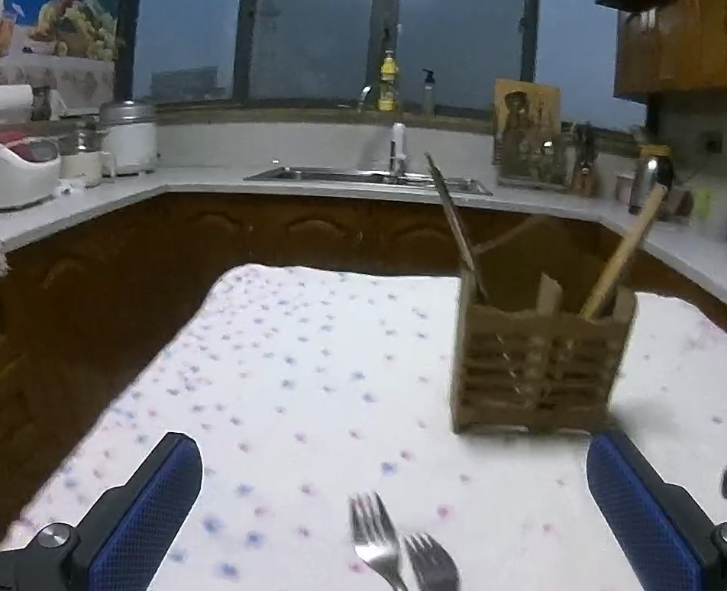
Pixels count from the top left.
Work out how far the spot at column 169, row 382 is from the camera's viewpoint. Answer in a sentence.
In camera coordinates, the spot at column 169, row 382 has a depth of 1.5 feet.
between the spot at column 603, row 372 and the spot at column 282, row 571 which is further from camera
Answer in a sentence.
Looking at the spot at column 603, row 372 and the spot at column 282, row 571, the one further back is the spot at column 603, row 372.
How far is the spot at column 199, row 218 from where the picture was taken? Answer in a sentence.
From where the picture was taken, the spot at column 199, row 218 is about 4.9 feet away.
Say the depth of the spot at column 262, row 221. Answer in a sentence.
The distance between the lens and the spot at column 262, row 221 is 4.8 feet.
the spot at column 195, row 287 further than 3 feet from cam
yes
